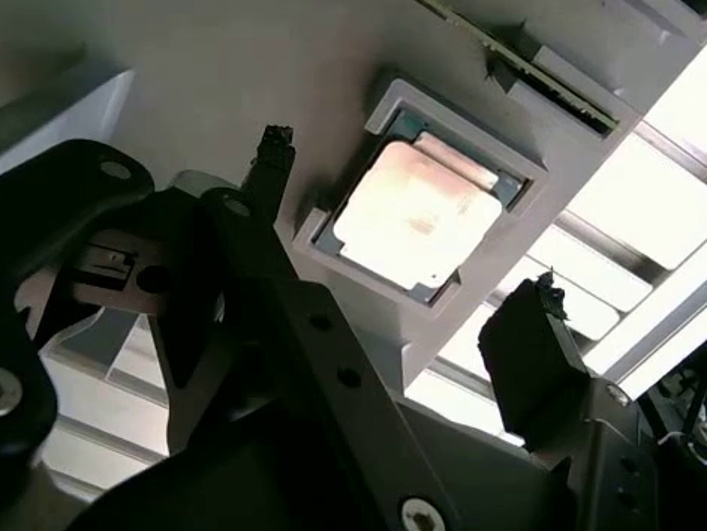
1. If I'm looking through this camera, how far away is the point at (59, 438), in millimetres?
277 millimetres
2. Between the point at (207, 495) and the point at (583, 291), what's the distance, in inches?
7.7 inches
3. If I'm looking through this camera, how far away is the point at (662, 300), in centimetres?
22.9 centimetres
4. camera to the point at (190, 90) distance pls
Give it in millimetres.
185 millimetres
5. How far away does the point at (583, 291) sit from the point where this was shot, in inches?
9.0 inches
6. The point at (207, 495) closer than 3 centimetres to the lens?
no
